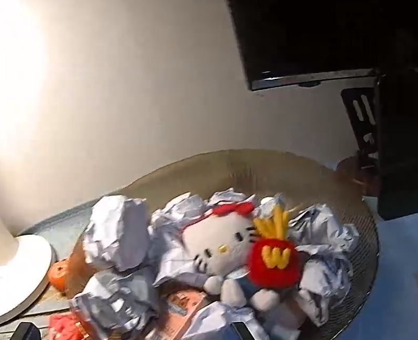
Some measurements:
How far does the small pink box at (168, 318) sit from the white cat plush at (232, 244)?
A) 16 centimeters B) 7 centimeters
B)
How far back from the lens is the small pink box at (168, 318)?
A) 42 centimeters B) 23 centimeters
B)
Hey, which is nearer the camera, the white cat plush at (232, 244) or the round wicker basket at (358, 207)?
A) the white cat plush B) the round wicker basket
A)
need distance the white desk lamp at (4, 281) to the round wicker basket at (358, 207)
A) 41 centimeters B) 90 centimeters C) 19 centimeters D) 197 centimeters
A)
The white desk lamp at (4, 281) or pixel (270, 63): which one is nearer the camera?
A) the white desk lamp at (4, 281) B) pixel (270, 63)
B)
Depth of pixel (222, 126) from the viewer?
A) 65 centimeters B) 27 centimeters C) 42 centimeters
C)
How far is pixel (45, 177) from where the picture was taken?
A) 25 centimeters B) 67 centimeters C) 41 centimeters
C)
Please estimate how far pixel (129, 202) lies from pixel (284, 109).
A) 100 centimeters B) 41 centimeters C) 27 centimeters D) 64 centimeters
C)
